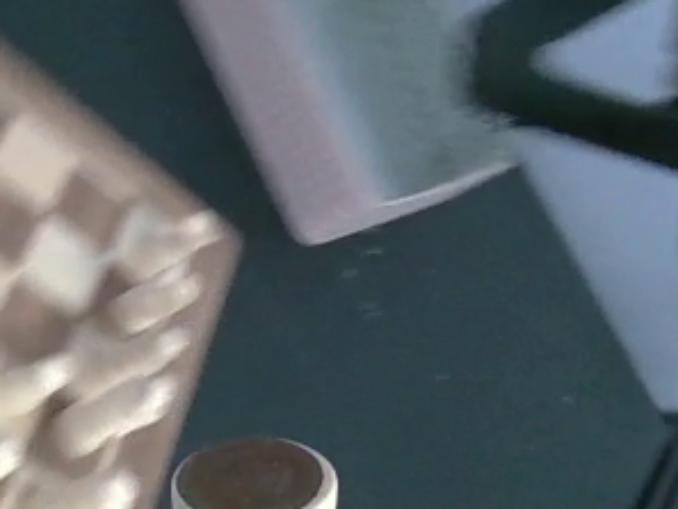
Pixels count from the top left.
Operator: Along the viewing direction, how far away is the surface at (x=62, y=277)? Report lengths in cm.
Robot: roughly 33.3 cm
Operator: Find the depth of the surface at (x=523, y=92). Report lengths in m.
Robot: roughly 0.154 m
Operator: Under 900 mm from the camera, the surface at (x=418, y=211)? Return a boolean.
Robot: true
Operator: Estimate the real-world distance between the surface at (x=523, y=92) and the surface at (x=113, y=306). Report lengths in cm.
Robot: roughly 23.1 cm
